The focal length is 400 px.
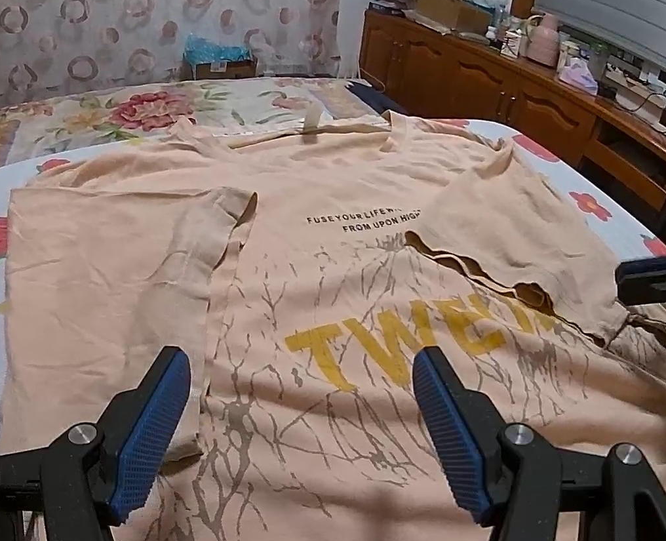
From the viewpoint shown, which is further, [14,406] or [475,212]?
[475,212]

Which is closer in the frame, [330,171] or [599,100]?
[330,171]

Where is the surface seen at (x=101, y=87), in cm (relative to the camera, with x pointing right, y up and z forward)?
(-110.1, 88.2, 158.0)

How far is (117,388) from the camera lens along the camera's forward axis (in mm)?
155

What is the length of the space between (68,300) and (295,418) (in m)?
0.135

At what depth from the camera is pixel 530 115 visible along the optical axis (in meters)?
1.274

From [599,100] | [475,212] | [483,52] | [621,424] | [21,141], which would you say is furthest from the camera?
[483,52]

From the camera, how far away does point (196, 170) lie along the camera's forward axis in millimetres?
299

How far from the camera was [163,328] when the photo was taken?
18.0 cm

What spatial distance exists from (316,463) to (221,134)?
30.1 centimetres

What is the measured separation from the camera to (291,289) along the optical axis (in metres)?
0.219

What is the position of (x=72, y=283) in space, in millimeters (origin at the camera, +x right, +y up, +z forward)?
(-145, -9, 193)

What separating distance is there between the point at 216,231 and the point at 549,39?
5.698 feet

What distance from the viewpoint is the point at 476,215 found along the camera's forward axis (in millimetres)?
305

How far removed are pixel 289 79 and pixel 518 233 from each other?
1.309 m

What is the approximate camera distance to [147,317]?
18.4 cm

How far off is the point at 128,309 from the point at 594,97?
5.073ft

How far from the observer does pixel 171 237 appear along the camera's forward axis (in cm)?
23.5

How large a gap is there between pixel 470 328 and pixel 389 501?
4.17 inches

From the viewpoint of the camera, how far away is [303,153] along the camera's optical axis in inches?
13.41

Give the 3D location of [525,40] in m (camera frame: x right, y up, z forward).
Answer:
(0.832, 0.948, 1.366)

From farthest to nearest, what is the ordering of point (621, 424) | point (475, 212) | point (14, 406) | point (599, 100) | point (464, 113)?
1. point (464, 113)
2. point (599, 100)
3. point (475, 212)
4. point (621, 424)
5. point (14, 406)

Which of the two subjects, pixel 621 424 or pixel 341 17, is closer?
pixel 621 424
